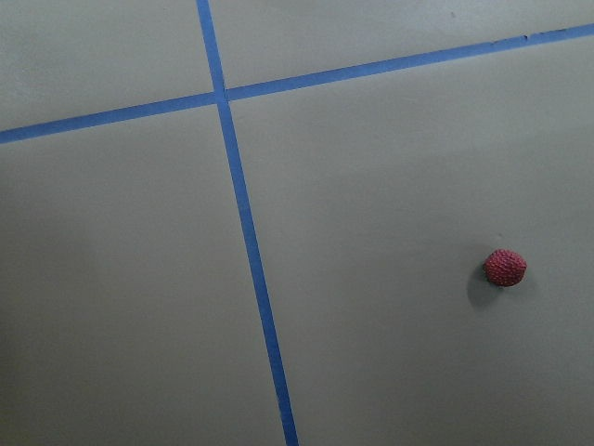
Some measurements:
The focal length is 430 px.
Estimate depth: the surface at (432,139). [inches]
14.2
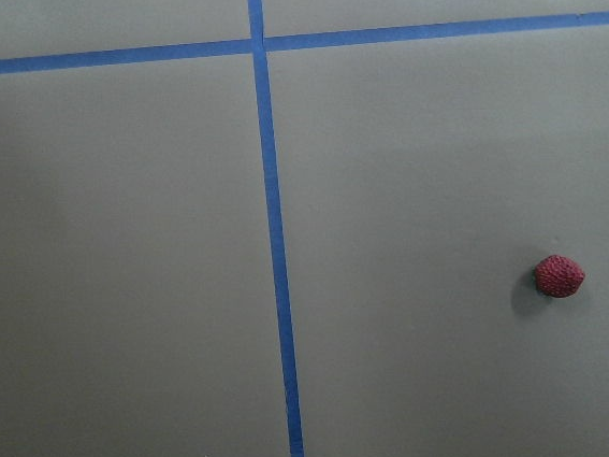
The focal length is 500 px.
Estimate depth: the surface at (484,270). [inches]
14.6
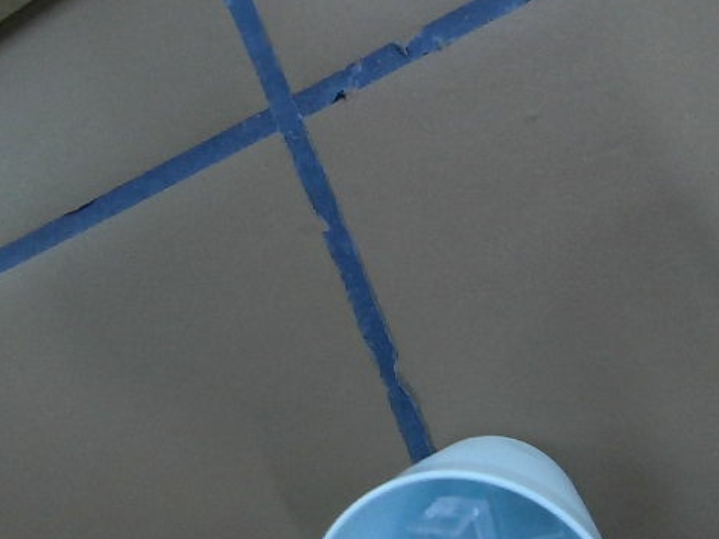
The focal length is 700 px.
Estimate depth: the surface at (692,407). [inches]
8.7
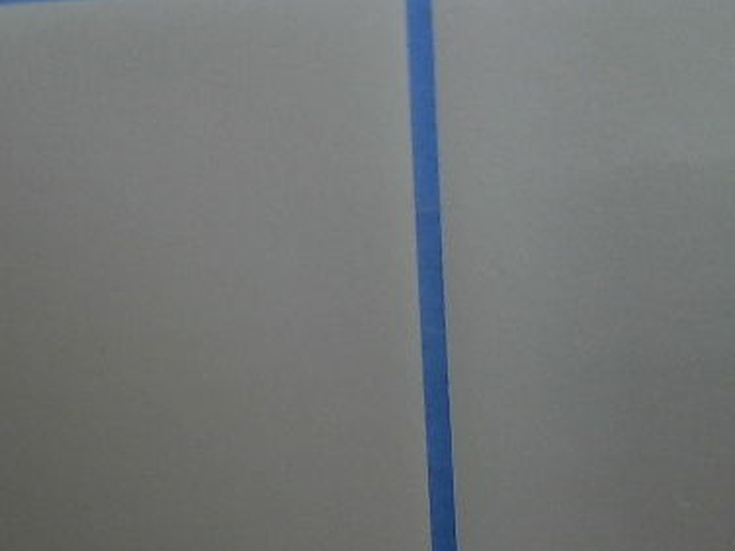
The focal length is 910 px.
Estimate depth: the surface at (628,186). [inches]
13.9
